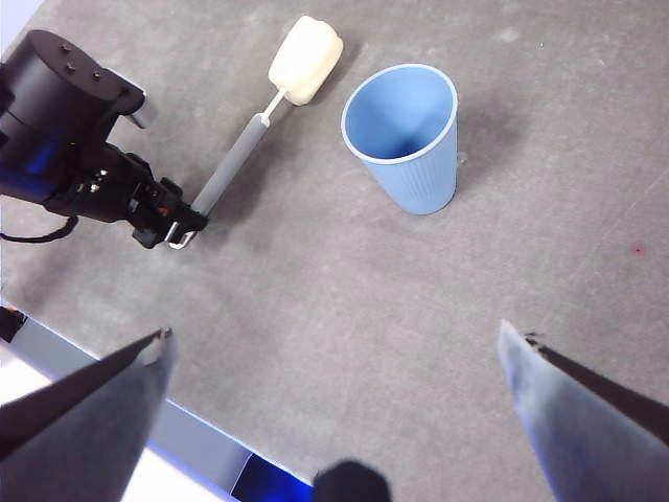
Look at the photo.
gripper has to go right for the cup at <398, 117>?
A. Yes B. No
A
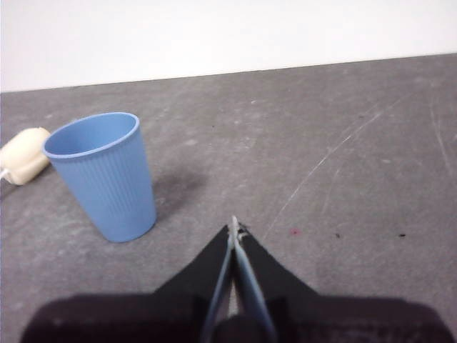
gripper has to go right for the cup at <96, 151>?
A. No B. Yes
A
